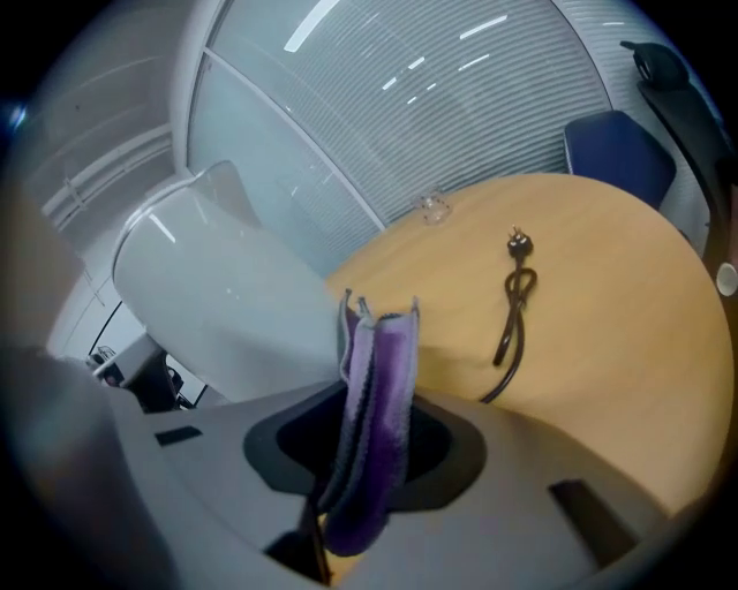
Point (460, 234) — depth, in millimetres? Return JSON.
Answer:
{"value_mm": 334}
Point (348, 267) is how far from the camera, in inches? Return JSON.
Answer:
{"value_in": 29.9}
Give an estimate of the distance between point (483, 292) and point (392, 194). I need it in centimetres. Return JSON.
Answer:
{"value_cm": 67.5}
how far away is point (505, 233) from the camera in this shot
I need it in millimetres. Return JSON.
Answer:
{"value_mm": 242}
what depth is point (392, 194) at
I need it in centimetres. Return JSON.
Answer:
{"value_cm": 70.7}
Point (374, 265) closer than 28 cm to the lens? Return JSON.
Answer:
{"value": false}
